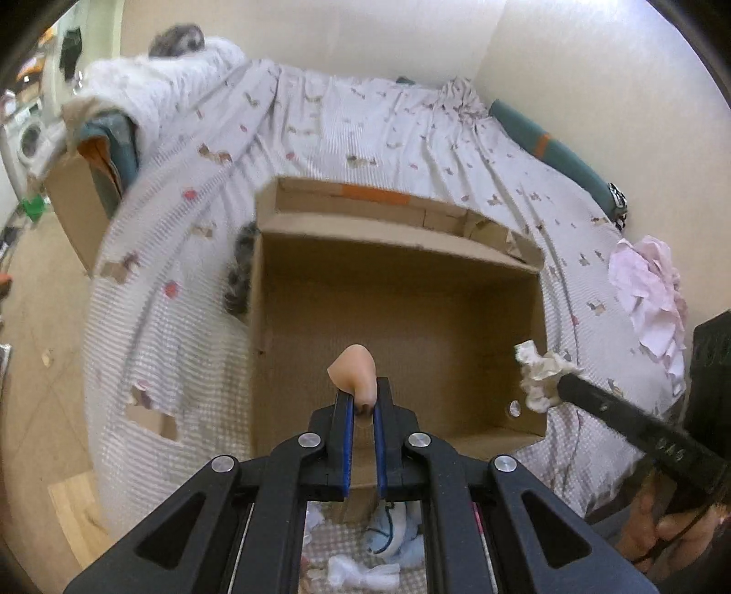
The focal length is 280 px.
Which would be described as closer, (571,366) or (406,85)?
(571,366)

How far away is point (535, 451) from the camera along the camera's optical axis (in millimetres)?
273

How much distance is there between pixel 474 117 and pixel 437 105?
216 millimetres

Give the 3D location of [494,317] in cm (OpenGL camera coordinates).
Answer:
(17.0, -0.8, -33.6)

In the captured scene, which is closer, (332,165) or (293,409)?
(293,409)

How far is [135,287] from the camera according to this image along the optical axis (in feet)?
0.930

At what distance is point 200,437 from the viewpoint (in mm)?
220

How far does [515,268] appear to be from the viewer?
256 millimetres

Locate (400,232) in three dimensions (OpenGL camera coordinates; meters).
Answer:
(0.035, 0.072, -0.248)

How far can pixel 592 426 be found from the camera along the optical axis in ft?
0.986

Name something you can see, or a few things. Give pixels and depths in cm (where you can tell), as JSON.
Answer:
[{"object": "pink crumpled cloth", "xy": [649, 293]}, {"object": "white cloth", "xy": [366, 574]}, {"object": "folded quilt", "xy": [160, 87]}, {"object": "peach soft toy", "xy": [357, 370], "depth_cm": 11.3}, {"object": "patterned sheet", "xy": [366, 124], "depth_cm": 73.4}, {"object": "floor", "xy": [41, 366]}]

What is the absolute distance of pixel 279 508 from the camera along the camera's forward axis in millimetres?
53

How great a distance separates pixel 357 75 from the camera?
46.18 inches

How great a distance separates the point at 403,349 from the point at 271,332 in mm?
145

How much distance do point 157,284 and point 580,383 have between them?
1.458 ft

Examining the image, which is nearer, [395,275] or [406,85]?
[395,275]

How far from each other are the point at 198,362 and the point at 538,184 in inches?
45.49

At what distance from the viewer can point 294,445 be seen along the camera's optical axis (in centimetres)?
7.9
